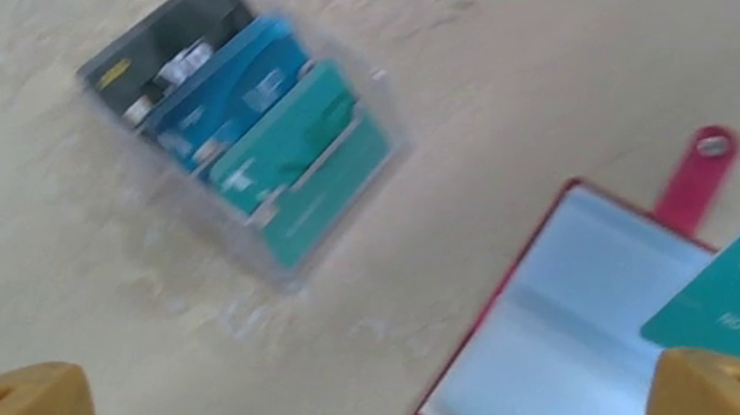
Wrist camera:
If you faced the camera, which of your ears, right or left, would be nearer to the red card holder at <697, 180>?
left

To push the red card holder at <697, 180> aside, should the gripper travel along the left or right part of the frame?
right

